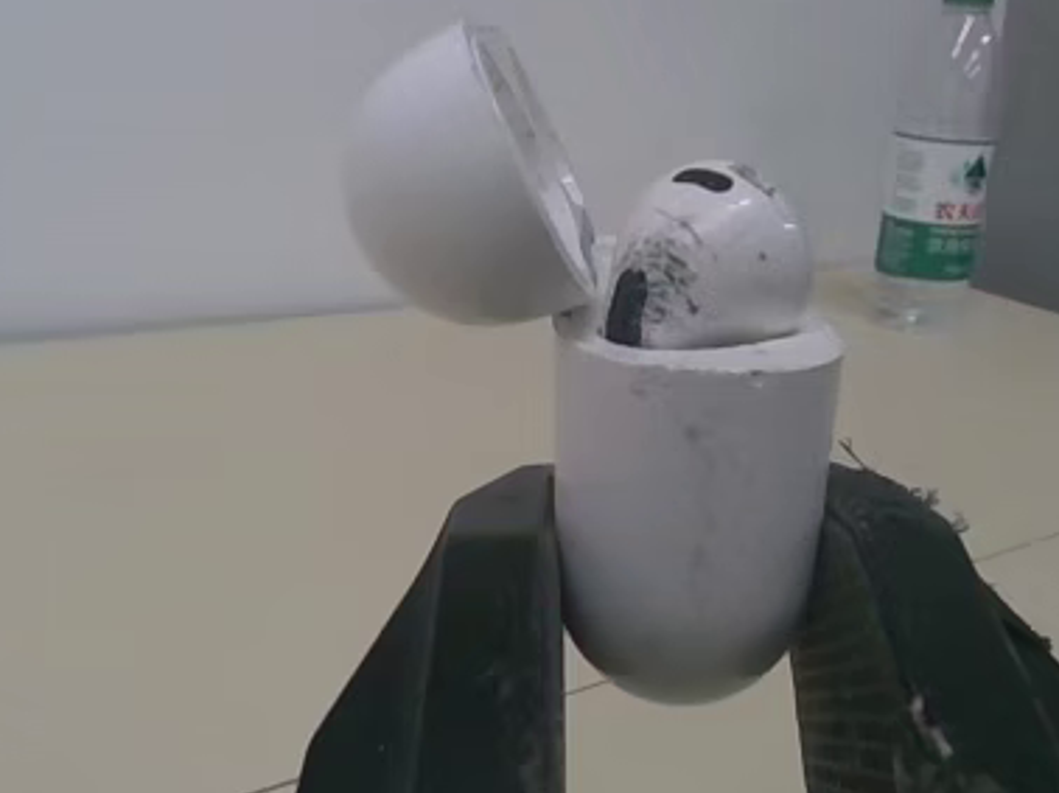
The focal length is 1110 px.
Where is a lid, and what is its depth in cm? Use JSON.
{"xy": [466, 217], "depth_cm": 7.0}
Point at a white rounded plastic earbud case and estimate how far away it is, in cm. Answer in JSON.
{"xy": [698, 362], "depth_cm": 7.3}
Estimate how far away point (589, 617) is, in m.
0.082
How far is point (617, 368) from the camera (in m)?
0.074
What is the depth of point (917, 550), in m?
0.075
